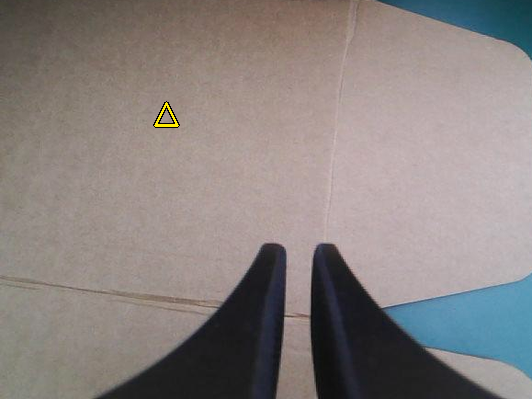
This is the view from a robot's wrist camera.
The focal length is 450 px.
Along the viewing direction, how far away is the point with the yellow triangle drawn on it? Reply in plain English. 24.8 centimetres from the camera.
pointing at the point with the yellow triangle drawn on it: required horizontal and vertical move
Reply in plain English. Shift it 7.1 centimetres to the left and 0.7 centimetres up.
